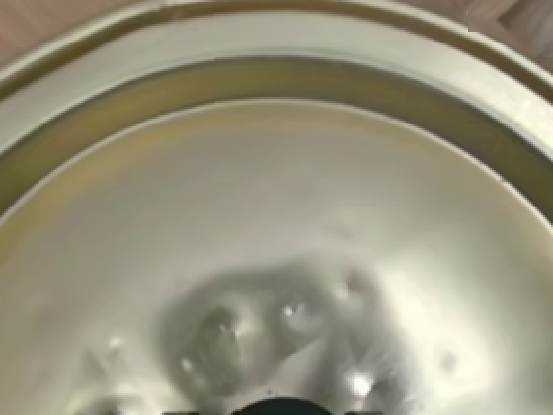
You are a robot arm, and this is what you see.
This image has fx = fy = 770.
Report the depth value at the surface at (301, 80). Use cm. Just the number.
14.7
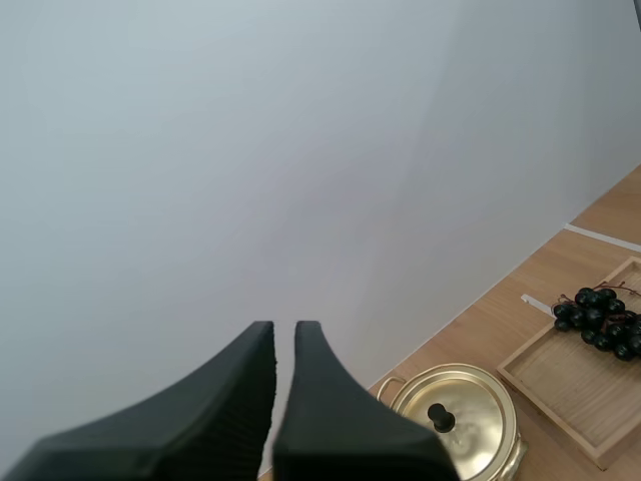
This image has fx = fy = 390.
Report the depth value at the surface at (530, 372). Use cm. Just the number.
53.5
